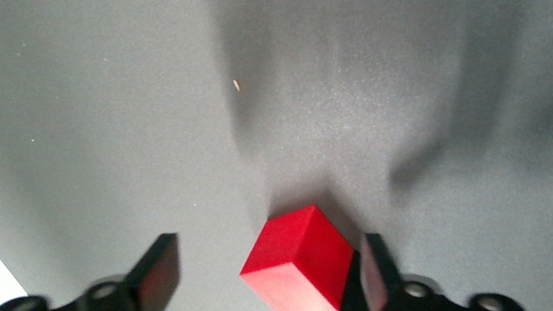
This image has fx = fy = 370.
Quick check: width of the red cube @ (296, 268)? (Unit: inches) 2.0 inches
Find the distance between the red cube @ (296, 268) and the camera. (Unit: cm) 14.9 centimetres
